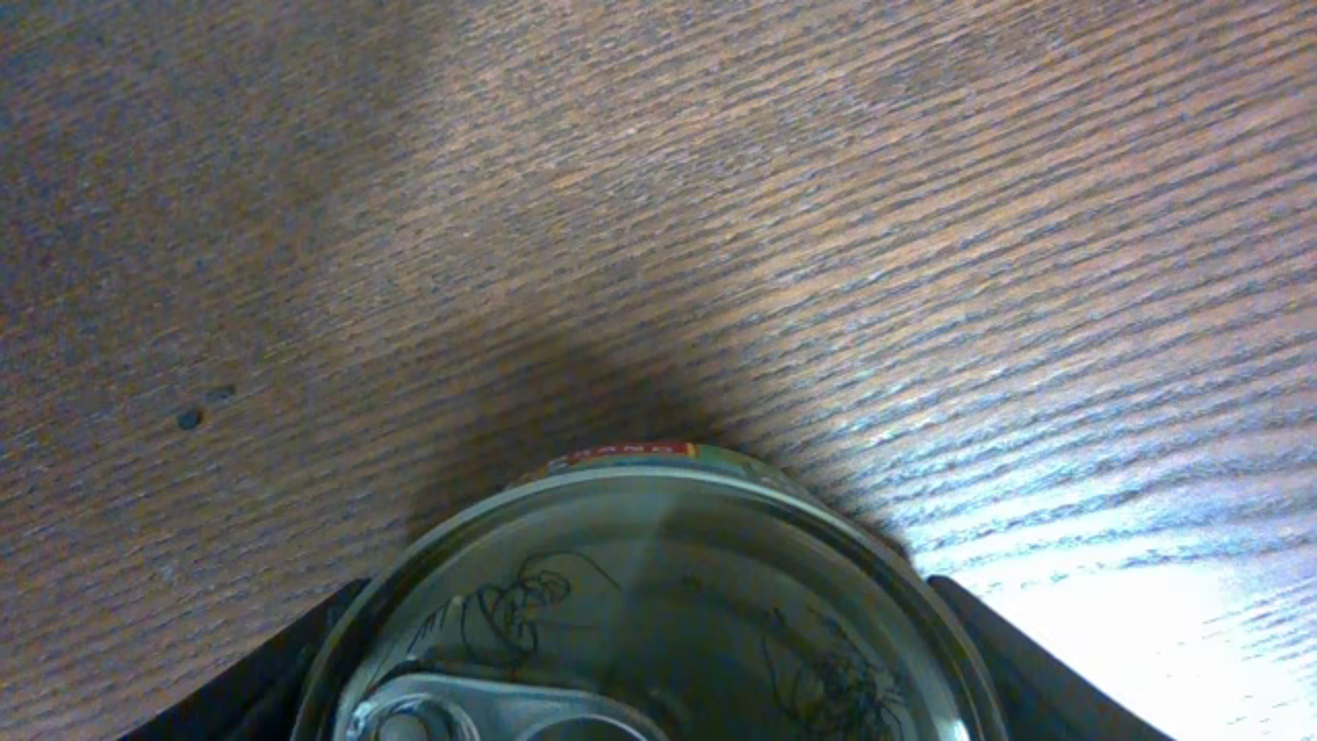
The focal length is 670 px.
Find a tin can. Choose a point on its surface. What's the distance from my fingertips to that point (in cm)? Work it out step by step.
Where the fingertips would meet: pixel (651, 614), depth: about 9.5 cm
Tin can: pixel (651, 600), depth: about 7.3 cm
Ahead = object depth - fingertip depth = 7.3 - 9.5 = -2.2 cm
Right of the fingertips: about 0.0 cm
Down from the fingertips: about -1.0 cm
Straight-line distance = sqrt(ahead^2 + right^2 + down^2) = sqrt((-2.2)^2 + 0.0^2 + (-1.0)^2) = 2.4 cm
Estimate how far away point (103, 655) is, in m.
0.11
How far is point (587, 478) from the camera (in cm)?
7.5
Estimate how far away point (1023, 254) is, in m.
0.10
